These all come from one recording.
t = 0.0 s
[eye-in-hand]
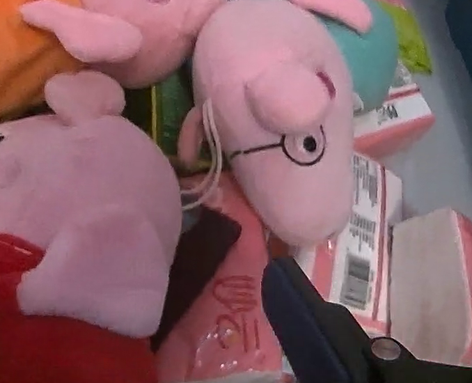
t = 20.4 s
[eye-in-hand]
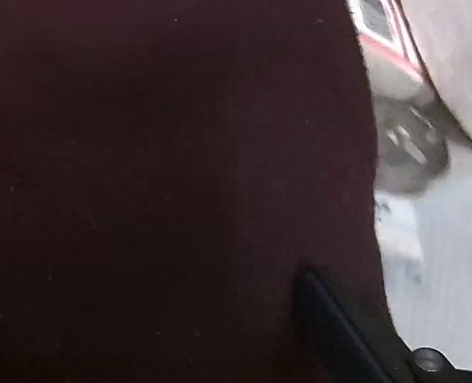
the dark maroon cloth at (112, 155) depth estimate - 104 millimeters.
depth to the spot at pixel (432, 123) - 202 millimeters.
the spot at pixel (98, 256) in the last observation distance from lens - 101 millimeters.
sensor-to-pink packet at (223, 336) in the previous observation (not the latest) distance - 185 millimeters.
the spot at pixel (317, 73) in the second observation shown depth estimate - 119 millimeters.
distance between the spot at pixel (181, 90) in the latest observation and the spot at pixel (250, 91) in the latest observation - 19 millimeters.
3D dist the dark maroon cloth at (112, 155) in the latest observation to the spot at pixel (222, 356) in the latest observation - 59 millimeters.
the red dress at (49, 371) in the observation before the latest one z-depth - 94 millimeters.
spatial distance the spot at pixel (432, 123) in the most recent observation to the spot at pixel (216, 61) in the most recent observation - 140 millimeters.
